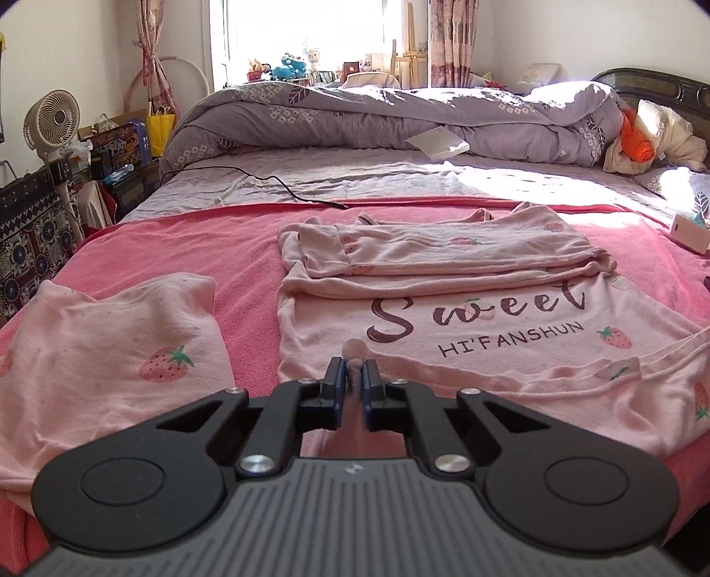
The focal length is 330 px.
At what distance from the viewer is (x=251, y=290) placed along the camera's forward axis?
0.981ft

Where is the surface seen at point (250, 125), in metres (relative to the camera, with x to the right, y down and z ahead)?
(-0.331, -0.508, 0.909)

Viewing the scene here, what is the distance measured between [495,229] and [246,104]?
0.881 m

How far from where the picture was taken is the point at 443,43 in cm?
180.6

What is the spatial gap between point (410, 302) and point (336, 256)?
0.092 m

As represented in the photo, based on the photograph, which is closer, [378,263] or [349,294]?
[349,294]

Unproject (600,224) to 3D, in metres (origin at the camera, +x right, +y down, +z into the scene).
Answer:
(0.469, -0.124, 0.505)

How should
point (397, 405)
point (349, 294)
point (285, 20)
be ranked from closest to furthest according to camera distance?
point (397, 405), point (349, 294), point (285, 20)

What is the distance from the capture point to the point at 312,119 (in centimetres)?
91.4

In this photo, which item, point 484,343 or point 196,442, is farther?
point 484,343

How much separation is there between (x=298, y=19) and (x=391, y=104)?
2.425 meters

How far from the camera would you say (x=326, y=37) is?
7.910 ft

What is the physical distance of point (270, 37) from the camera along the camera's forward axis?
2351 millimetres

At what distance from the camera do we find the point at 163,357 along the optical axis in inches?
6.90

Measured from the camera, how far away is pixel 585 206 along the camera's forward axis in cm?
56.8

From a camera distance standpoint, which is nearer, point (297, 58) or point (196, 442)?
point (196, 442)

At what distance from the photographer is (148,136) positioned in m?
1.622

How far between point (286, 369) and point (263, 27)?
3336mm

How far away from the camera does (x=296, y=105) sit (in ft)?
2.986

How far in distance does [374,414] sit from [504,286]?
0.790 ft

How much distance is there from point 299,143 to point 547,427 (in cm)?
103.8

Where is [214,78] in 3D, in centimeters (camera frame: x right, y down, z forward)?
(-106.7, -157.1, 195.2)

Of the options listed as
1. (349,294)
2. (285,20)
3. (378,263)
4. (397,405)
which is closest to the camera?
(397,405)
